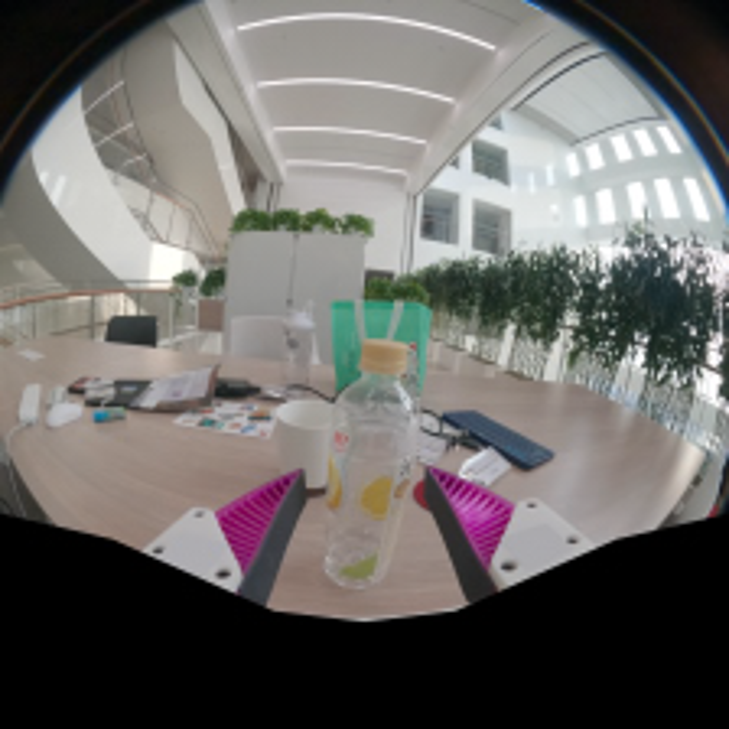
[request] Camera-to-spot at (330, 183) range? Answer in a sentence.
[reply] Looking through the camera, the spot at (330, 183) is about 6.63 m away.
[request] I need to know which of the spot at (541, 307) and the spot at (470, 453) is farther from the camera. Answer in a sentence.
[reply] In this photo, of the spot at (541, 307) and the spot at (470, 453), the more distant one is the spot at (541, 307).
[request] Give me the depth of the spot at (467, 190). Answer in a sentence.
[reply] The scene depth at the spot at (467, 190) is 5.51 m.
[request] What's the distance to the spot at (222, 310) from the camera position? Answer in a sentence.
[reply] The spot at (222, 310) sits 2.98 m from the camera.
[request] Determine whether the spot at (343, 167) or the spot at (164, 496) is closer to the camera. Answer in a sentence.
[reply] When the spot at (343, 167) and the spot at (164, 496) are compared by distance to the camera, the closer is the spot at (164, 496).
